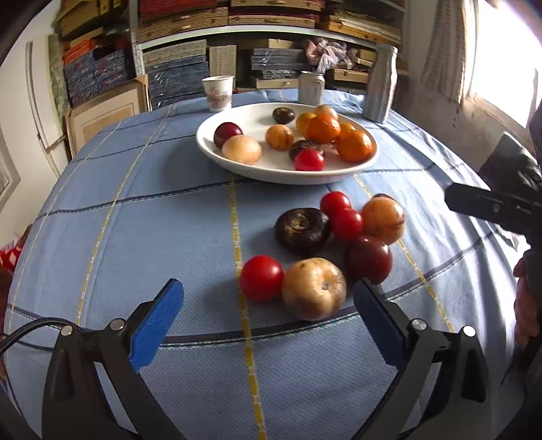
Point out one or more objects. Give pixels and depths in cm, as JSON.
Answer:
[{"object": "paper cup", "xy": [218, 92], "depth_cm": 38.8}, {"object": "red tomato", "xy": [261, 278], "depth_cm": 12.9}, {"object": "steel bottle", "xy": [381, 84], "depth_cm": 35.4}, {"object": "dark brown fruit", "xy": [302, 230], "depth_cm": 16.3}, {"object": "can", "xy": [311, 88], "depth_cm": 42.0}, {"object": "dark maroon fruit", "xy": [369, 259], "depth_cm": 13.1}]

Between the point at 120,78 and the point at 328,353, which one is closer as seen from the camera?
the point at 328,353

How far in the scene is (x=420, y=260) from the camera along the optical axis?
0.530ft

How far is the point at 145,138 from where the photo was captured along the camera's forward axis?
1.131ft

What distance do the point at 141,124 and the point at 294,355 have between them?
563mm

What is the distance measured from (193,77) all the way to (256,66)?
1.294ft

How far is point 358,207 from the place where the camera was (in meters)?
0.209

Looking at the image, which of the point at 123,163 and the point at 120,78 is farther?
the point at 120,78

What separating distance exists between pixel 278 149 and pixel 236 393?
26.9cm

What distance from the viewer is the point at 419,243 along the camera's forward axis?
176mm

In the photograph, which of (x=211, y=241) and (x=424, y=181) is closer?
(x=211, y=241)

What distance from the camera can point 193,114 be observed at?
42.7cm

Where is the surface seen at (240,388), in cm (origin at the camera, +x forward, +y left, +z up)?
(9.9, 1.7, -10.3)

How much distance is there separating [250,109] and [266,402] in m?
0.406

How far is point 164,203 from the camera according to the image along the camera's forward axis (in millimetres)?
211

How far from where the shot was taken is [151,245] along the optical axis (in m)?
0.173

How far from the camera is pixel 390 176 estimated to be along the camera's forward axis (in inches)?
10.07

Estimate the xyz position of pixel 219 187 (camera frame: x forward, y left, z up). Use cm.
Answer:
(22.8, 5.4, 4.0)
